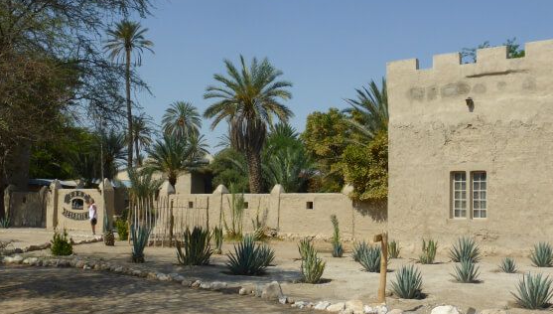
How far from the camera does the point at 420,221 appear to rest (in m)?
18.6

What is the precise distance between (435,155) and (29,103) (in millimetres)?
12043

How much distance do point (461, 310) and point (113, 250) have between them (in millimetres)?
12205

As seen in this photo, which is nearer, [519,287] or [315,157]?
[519,287]

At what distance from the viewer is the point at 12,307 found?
9.59 metres

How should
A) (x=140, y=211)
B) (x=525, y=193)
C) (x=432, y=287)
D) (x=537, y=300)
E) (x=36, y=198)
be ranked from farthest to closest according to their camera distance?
1. (x=36, y=198)
2. (x=140, y=211)
3. (x=525, y=193)
4. (x=432, y=287)
5. (x=537, y=300)

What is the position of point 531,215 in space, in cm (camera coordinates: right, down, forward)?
(700, 159, 1681)

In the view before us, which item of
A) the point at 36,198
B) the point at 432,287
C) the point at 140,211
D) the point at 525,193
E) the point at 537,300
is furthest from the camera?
the point at 36,198

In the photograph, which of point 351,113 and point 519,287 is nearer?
point 519,287

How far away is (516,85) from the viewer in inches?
677

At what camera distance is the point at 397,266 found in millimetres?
15074

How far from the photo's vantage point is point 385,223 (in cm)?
2220

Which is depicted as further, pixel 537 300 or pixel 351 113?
pixel 351 113

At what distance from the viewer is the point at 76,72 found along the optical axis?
38.8 feet

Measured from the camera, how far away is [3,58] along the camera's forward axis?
28.8 ft

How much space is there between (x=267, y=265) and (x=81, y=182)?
20857mm

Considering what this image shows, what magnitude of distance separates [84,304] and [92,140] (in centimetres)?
434

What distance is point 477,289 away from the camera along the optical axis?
1178cm

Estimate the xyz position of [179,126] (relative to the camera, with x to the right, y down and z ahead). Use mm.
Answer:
(-8354, -2601, 53064)

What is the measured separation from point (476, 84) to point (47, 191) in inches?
926

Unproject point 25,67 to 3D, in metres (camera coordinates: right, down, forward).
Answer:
(-3.50, -1.25, 8.64)

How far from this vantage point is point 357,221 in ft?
75.2

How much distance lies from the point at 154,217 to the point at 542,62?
13289 mm
